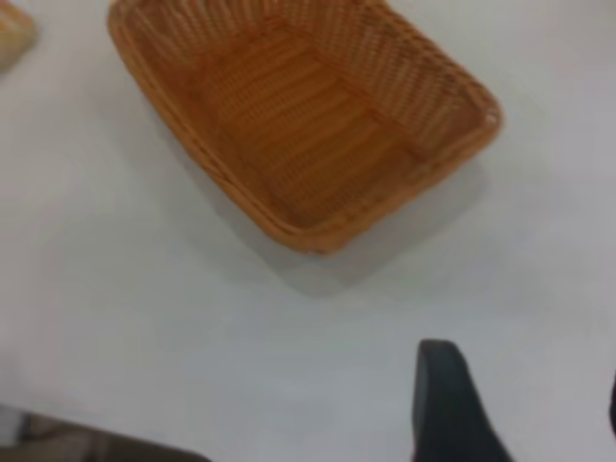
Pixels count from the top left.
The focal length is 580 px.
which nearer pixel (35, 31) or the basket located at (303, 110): basket located at (303, 110)
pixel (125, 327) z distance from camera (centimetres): 46.6
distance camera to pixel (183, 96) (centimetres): 53.4
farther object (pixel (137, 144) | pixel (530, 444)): pixel (137, 144)
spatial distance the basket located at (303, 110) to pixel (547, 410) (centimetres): 31.3
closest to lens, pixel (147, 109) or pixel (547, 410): pixel (547, 410)
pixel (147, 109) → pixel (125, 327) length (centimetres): 21.6
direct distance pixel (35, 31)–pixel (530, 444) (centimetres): 60.0
